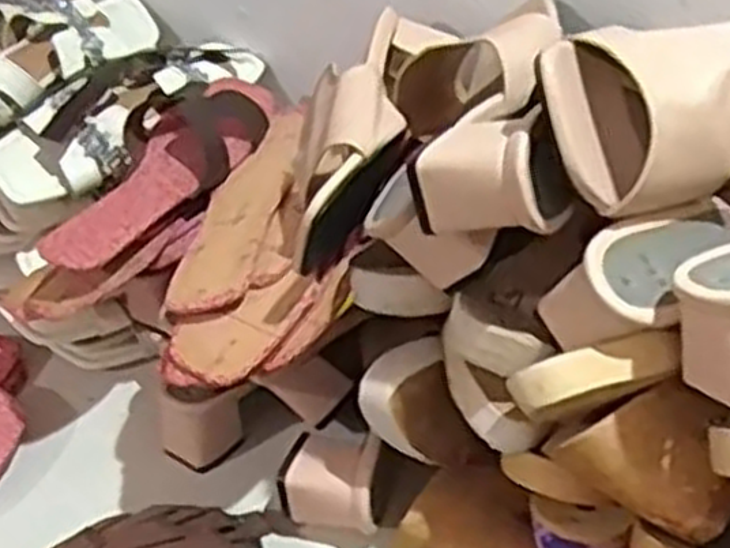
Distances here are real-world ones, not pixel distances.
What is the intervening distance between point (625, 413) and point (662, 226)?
97 mm

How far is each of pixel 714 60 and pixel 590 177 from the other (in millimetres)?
87

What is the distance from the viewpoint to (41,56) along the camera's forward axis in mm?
899

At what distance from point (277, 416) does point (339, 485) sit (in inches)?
5.04

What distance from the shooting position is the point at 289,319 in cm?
62.3

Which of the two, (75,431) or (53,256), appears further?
(75,431)

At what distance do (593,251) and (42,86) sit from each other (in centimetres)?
52.4

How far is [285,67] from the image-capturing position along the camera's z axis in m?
0.91

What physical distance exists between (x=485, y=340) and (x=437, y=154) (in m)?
0.10

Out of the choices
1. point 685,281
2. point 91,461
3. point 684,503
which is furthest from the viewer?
point 91,461

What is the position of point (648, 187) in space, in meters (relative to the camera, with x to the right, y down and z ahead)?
(0.135, -0.041, 0.519)

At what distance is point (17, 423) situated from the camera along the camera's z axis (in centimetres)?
76.0

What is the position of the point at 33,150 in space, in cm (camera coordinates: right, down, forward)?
(-26.2, -9.8, 79.0)

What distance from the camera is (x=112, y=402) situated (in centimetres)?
81.3

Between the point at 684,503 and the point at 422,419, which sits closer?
the point at 684,503

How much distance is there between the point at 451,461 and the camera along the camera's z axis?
0.66 m

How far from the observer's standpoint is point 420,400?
2.045ft

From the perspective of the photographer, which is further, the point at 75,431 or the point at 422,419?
the point at 75,431

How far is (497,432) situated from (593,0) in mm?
295

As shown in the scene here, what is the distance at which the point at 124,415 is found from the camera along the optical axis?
2.643 ft

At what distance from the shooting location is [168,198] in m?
0.71

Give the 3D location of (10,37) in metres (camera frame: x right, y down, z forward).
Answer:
(-0.311, -0.208, 0.881)

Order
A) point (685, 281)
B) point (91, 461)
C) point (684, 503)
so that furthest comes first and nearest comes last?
point (91, 461)
point (684, 503)
point (685, 281)
